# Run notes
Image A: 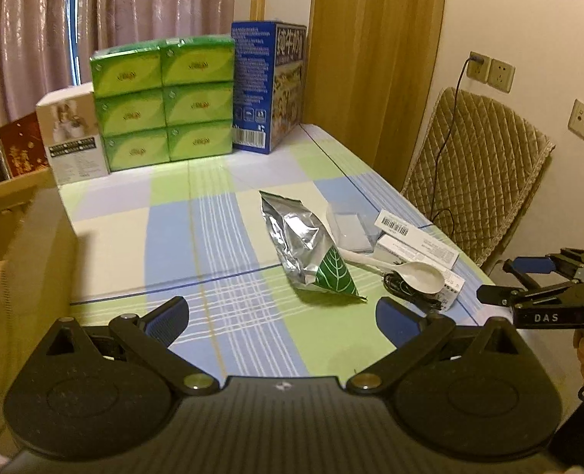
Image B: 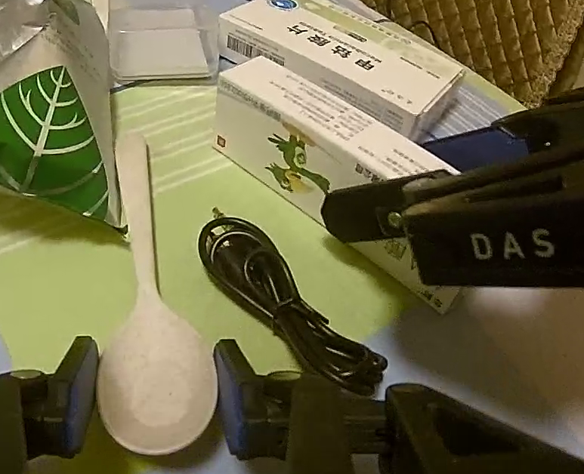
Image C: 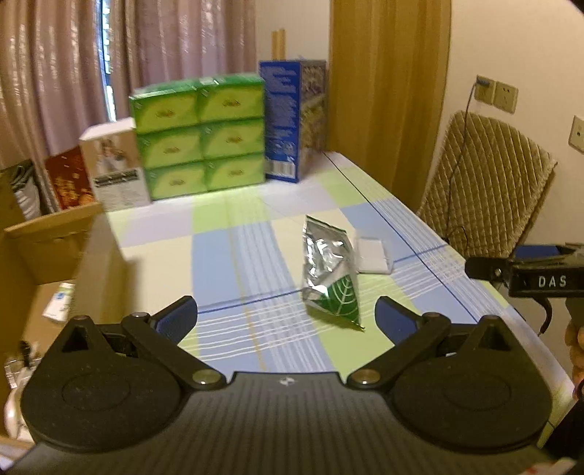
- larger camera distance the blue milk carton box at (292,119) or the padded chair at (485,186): the padded chair
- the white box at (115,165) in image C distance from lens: 18.2 inches
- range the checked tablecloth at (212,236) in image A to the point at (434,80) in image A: 36.0 inches
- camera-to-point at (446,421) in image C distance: 1.5 inches
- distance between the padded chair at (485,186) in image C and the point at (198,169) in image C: 32.3 inches
